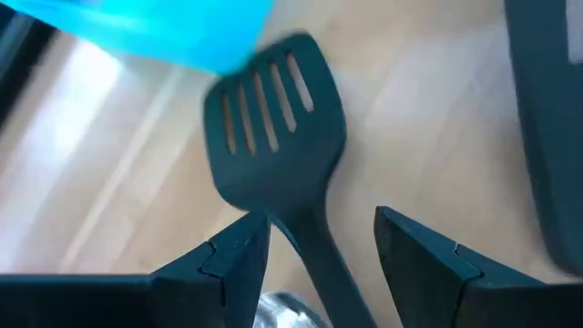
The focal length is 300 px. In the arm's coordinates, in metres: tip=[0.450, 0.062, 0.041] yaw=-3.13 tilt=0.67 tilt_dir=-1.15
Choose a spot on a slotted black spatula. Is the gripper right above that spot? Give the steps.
Slotted black spatula: pixel (274, 128)
Going straight down, the gripper lands at: (340, 225)
Offset right in the image: about -0.031 m
Offset up in the image: about 0.051 m
Image right, in the arm's axes = (cos(yaw), sin(yaw)) = (cos(-3.13), sin(-3.13)) = (-1.000, -0.012)
Image up, in the arm's axes = (-sin(yaw), cos(yaw)) = (0.012, -1.000)
Move = offset right * image right + offset up * image up = -0.031 * (-1.000, -0.012) + 0.051 * (0.012, -1.000) = (0.032, -0.051) m
Goal = tip + move = (0.450, 0.062) + (0.032, -0.051) = (0.482, 0.011) m
Length of the move = sqrt(0.032^2 + (-0.051)^2) = 0.060 m
Lined up (within 0.02 m)? 0.060 >= 0.02, so no
